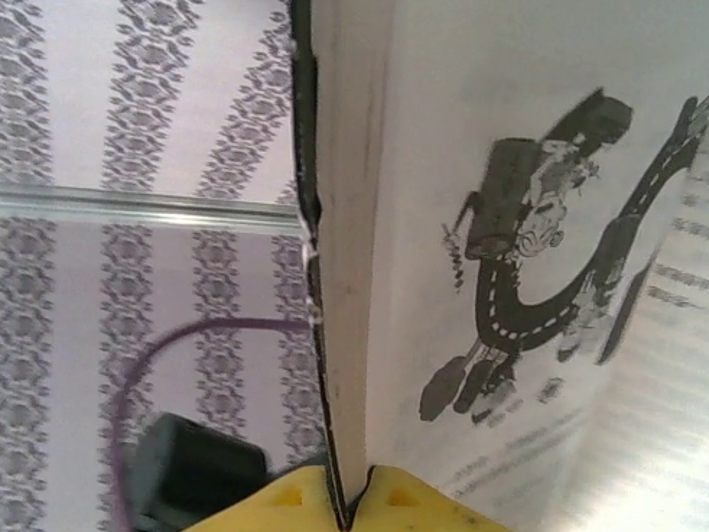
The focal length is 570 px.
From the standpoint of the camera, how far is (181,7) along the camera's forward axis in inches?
20.85

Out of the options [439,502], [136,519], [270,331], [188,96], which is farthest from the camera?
[270,331]

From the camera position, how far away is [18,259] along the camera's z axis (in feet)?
2.58

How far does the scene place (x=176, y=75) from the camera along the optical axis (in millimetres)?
621

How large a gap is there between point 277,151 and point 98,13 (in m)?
0.30

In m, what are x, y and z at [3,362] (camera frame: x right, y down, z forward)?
(-0.468, 0.128, 0.738)

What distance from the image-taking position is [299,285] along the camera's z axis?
3.171 feet

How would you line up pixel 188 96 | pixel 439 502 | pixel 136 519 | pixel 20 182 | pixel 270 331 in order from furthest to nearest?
pixel 270 331 → pixel 20 182 → pixel 188 96 → pixel 136 519 → pixel 439 502

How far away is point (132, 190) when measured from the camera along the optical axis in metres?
0.85

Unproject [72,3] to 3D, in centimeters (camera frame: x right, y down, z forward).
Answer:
(-25.4, -23.6, 51.1)

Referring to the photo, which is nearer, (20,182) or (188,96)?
(188,96)

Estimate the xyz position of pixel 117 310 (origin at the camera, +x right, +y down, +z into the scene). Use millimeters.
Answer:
(-348, 65, 823)

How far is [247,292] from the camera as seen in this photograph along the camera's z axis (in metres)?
0.92

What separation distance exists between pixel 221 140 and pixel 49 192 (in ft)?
0.91

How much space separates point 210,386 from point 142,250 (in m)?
0.23

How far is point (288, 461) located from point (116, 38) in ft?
2.04

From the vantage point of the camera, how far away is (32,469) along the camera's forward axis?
71.3 cm

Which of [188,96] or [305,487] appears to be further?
[188,96]

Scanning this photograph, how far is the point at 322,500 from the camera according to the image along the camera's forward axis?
0.08m

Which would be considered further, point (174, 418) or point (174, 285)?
point (174, 285)

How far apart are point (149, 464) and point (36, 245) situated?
2.145 feet

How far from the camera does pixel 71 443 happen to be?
0.74 m

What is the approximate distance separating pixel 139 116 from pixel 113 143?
0.252 feet
